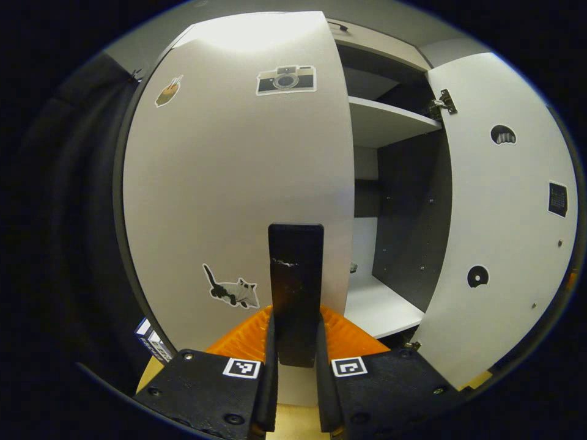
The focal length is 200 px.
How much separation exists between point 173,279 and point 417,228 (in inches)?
17.48

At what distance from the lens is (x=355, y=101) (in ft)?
0.781

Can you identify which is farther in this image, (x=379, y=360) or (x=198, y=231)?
(x=198, y=231)

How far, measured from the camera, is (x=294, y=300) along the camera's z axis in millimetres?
103

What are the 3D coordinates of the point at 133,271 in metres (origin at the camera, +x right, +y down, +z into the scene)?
(-0.201, 0.073, 0.176)

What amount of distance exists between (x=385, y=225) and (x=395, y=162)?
19.1 cm

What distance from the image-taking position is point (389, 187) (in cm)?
45.6

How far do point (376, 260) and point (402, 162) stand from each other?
31.1cm

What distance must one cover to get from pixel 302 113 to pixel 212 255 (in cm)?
17.4

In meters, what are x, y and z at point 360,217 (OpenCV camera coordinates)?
(0.181, -0.009, 0.508)

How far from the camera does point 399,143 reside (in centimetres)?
39.4

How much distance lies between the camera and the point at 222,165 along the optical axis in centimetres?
17.4

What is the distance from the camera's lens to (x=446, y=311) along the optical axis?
0.242 m

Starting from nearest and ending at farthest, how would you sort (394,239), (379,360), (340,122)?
(379,360) < (340,122) < (394,239)

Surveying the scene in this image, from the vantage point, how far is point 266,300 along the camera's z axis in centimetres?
20.3

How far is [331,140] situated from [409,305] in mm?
434

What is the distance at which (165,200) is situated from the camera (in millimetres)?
175

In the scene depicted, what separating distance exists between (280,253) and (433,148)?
38.8 centimetres

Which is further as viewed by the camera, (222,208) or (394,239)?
(394,239)

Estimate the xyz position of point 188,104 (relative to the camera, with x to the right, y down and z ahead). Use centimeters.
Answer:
(-11.7, -14.7, 15.9)

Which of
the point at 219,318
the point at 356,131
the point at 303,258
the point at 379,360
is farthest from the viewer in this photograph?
the point at 356,131

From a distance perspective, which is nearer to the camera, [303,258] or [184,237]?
[303,258]

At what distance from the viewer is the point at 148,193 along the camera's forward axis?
0.561ft
